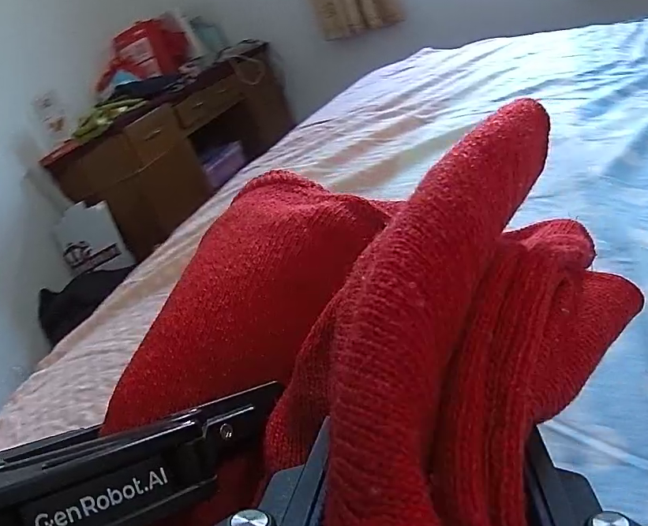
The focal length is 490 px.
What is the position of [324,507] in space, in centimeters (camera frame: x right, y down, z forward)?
(-0.2, 4.6, 8.4)

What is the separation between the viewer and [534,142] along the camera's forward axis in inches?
4.94

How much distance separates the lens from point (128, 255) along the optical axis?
6.330ft

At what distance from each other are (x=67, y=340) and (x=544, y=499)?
2.087 ft

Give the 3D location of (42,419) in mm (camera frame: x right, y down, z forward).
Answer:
(-307, 152, 434)

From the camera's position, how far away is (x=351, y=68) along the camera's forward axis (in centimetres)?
233.4

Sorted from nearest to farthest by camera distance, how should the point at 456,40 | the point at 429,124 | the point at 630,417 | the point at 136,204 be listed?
the point at 630,417
the point at 429,124
the point at 136,204
the point at 456,40

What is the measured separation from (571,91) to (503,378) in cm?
69.1

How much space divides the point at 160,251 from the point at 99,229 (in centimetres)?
139.2

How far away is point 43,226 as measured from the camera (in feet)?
6.19

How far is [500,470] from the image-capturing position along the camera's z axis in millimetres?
82

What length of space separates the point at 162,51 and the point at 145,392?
2.42m

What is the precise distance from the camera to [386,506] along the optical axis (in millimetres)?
75

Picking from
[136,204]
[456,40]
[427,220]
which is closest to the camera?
[427,220]

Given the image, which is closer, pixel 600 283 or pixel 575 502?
pixel 575 502

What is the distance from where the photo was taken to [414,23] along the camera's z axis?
2086 millimetres

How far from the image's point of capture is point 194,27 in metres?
2.35

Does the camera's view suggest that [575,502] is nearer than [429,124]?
Yes

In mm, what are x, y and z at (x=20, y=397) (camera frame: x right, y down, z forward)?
(-386, 151, 503)

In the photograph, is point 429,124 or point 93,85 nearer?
point 429,124

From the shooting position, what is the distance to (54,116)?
1.77 meters

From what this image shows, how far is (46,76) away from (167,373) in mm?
2313

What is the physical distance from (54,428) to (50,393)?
0.08 metres
